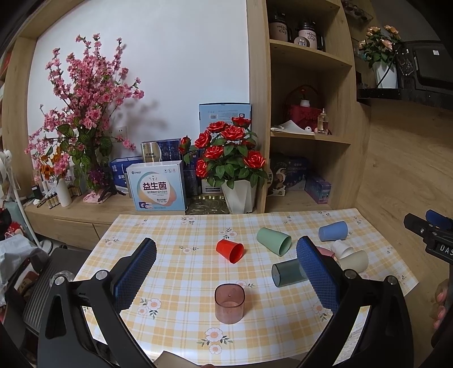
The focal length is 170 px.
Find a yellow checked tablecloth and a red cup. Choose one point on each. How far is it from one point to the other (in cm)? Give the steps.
Yellow checked tablecloth: at (181, 283), depth ≈ 42.6 cm
Red cup: at (230, 250), depth ≈ 48.0 cm
Difference across the image ≈ 16.3 cm
Depth difference = 48.0 - 42.6 = 5.4 cm
Total distance = sqrt(difference across the image^2 + depth difference^2) = sqrt(16.3^2 + 5.4^2) = 17.2 cm
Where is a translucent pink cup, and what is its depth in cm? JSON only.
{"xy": [229, 303], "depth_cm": 30.2}
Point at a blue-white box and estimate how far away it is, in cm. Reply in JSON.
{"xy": [158, 185], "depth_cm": 78.5}
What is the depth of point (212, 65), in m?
0.813
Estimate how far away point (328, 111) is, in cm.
76.7
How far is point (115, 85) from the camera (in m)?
0.807
